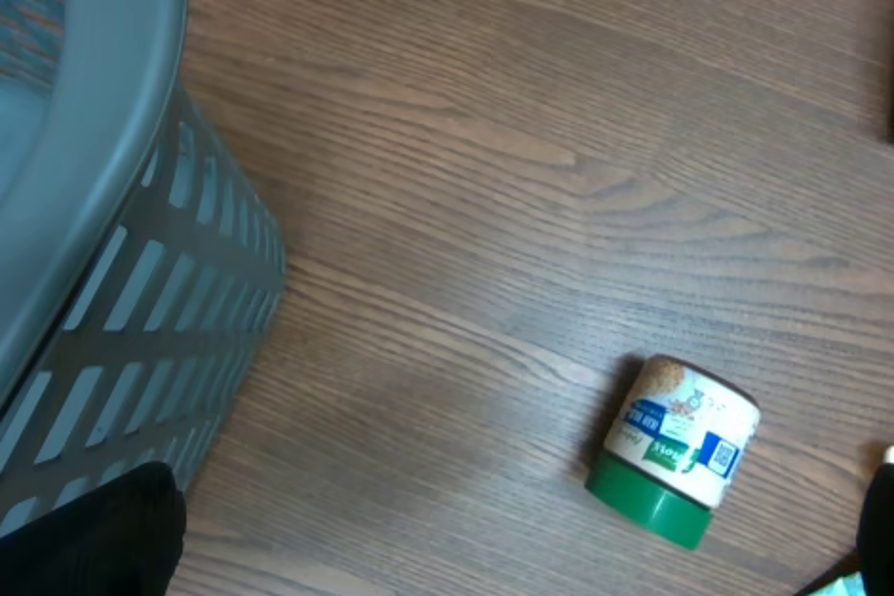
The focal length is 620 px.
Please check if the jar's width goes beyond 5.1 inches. no
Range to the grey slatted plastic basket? 3.9 inches
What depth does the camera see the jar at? 12.2 inches
